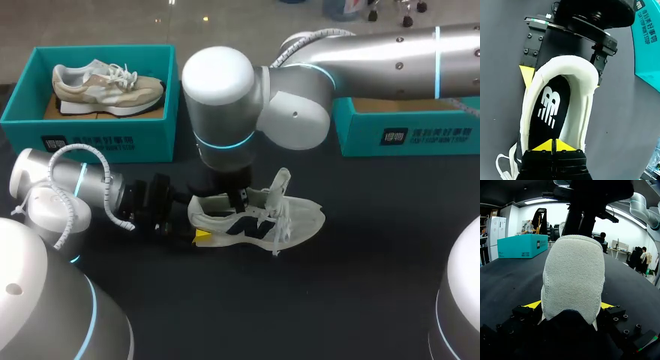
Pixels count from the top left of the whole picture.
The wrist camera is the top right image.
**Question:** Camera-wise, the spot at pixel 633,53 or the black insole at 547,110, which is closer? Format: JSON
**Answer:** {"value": "black insole at 547,110"}

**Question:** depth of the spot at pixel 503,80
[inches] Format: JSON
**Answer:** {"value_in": 6.2}

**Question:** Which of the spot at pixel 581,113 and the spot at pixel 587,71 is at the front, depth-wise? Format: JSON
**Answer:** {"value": "spot at pixel 587,71"}

